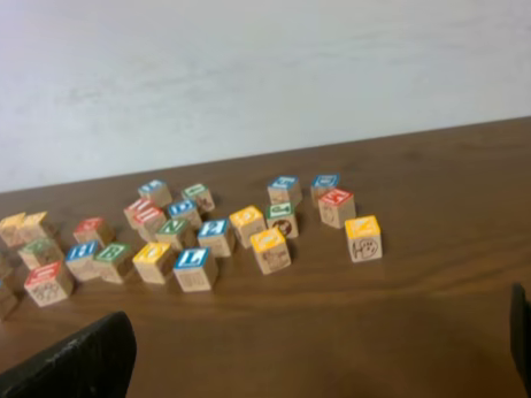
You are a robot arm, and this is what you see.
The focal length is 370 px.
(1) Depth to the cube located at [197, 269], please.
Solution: About 13.7 inches from the camera.
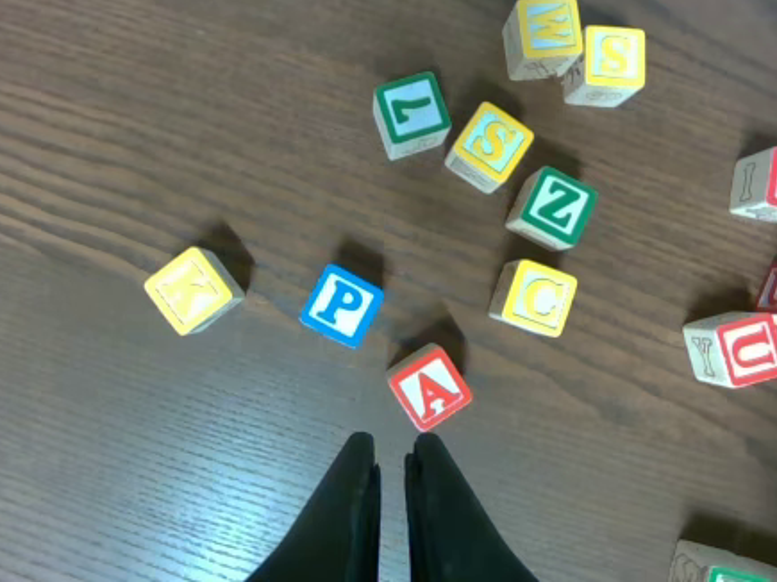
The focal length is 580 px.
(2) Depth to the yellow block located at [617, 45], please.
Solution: About 11.1 inches from the camera.
